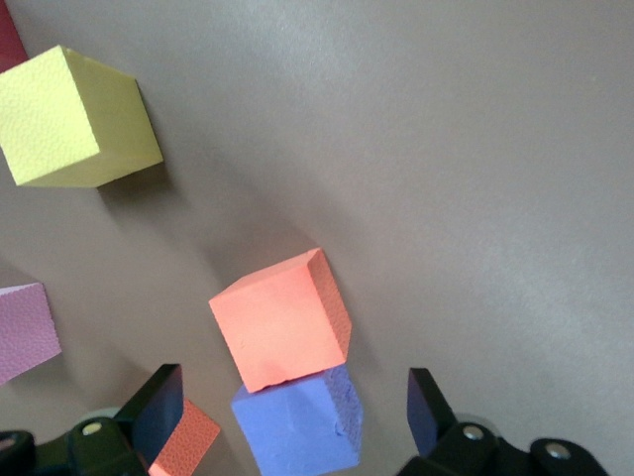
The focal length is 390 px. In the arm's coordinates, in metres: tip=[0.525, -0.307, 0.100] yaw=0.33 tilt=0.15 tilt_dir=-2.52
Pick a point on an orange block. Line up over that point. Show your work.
Orange block: pixel (282, 319)
Where the gripper would land: (314, 343)
Offset right in the picture ≈ -0.018 m
Offset up in the picture ≈ 0.013 m
Picture right, in the arm's axes = (cos(yaw), sin(yaw)) = (cos(0.33), sin(0.33)) = (0.946, 0.324)
Picture up, in the arm's axes = (-sin(yaw), cos(yaw)) = (-0.324, 0.946)
Move = offset right × picture right + offset up × picture up = -0.018 × (0.946, 0.324) + 0.013 × (-0.324, 0.946) = (-0.021, 0.006) m
Target = tip + move = (0.525, -0.307) + (-0.021, 0.006) = (0.504, -0.301) m
Distance to move = √((-0.021)² + 0.006²) = 0.022 m
Lined up already (within 0.02 m)? 0.022 ≥ 0.02, so no
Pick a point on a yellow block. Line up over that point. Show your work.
Yellow block: pixel (75, 129)
Where the gripper would land: (314, 343)
Offset right in the picture ≈ -0.129 m
Offset up in the picture ≈ 0.120 m
Picture right, in the arm's axes = (cos(yaw), sin(yaw)) = (cos(0.33), sin(0.33)) = (0.946, 0.324)
Picture up, in the arm's axes = (-sin(yaw), cos(yaw)) = (-0.324, 0.946)
Move = offset right × picture right + offset up × picture up = -0.129 × (0.946, 0.324) + 0.120 × (-0.324, 0.946) = (-0.161, 0.072) m
Target = tip + move = (0.525, -0.307) + (-0.161, 0.072) = (0.364, -0.235) m
Distance to move = √((-0.161)² + 0.072²) = 0.176 m
Lined up already (within 0.02 m)? 0.176 ≥ 0.02, so no
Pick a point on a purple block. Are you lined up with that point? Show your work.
Purple block: pixel (30, 342)
Where the gripper would land: (314, 343)
Offset right in the picture ≈ -0.222 m
Offset up in the picture ≈ -0.024 m
Picture right, in the arm's axes = (cos(yaw), sin(yaw)) = (cos(0.33), sin(0.33)) = (0.946, 0.324)
Picture up, in the arm's axes = (-sin(yaw), cos(yaw)) = (-0.324, 0.946)
Move = offset right × picture right + offset up × picture up = -0.222 × (0.946, 0.324) + (-0.024) × (-0.324, 0.946) = (-0.202, -0.095) m
Target = tip + move = (0.525, -0.307) + (-0.202, -0.095) = (0.323, -0.402) m
Distance to move = √((-0.202)² + (-0.095)²) = 0.223 m
Lined up (within 0.02 m)? 0.223 ≥ 0.02, so no
